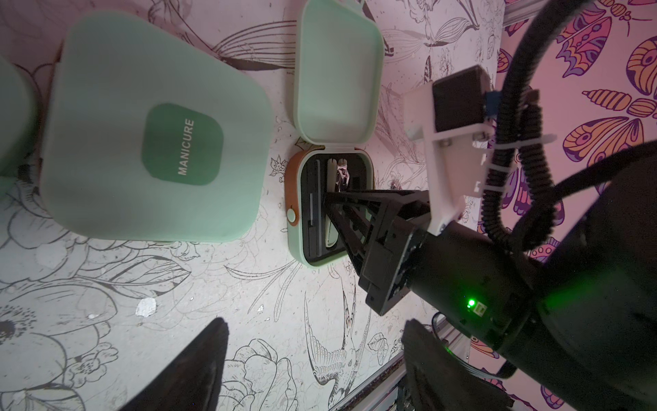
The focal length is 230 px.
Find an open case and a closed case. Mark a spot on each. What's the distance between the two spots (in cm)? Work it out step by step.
Open case: pixel (294, 249), depth ≈ 21.1 cm
Closed case: pixel (153, 134), depth ≈ 12.5 cm
Difference across the image ≈ 10.1 cm
Depth difference = 21.1 − 12.5 = 8.6 cm
Distance = √(difference across the image² + depth difference²) = √(10.1² + 8.6²) = 13.3 cm
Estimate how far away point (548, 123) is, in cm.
53.8
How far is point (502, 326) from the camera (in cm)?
12.2
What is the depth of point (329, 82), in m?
0.23
